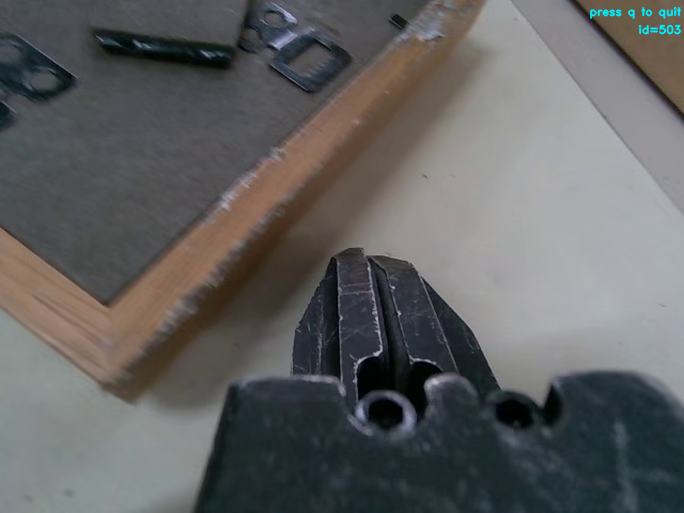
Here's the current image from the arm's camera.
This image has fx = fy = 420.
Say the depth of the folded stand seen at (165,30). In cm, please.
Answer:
11.2
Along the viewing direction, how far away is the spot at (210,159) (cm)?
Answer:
10.3
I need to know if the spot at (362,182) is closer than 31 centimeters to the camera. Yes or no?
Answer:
yes
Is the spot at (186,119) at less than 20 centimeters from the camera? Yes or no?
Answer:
yes
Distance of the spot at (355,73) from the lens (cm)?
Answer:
12.0
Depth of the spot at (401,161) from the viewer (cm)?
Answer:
13.7
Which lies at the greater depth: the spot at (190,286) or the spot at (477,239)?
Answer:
spot at (477,239)
